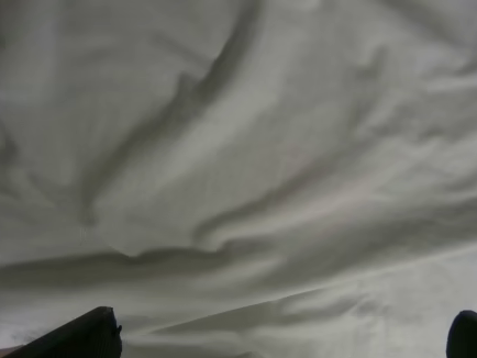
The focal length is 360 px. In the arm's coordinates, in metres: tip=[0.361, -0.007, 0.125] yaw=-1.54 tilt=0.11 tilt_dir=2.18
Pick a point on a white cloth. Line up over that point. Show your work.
White cloth: at (292, 175)
Spot straight below the gripper: (306, 148)
Offset right in the image ≈ -0.008 m
Offset up in the image ≈ -0.018 m
Image right, in the arm's axes = (cos(yaw), sin(yaw)) = (cos(-1.54), sin(-1.54)) = (0.031, -1.000)
Image up, in the arm's axes = (-sin(yaw), cos(yaw)) = (1.000, 0.031)
Move = offset right × image right + offset up × image up = -0.008 × (0.031, -1.000) + (-0.018) × (1.000, 0.031) = (-0.018, 0.007) m
Target = tip + move = (0.361, -0.007) + (-0.018, 0.007) = (0.343, 0.000) m
Distance to move = √((-0.018)² + 0.007²) = 0.019 m
Lined up to begin with (within 0.02 m)? 0.019 < 0.02, so yes
